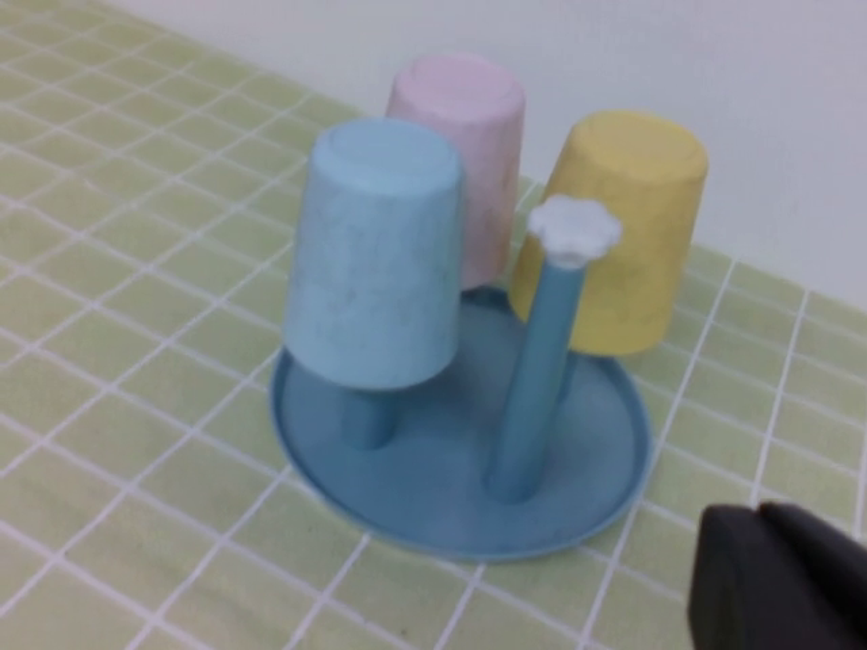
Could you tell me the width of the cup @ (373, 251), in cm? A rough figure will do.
Roughly 6 cm
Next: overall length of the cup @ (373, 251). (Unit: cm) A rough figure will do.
Roughly 11 cm
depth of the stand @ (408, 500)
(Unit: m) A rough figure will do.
Roughly 0.37 m
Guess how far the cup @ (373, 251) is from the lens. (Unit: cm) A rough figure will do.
Roughly 30 cm
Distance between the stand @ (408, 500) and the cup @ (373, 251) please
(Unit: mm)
Roughly 128 mm
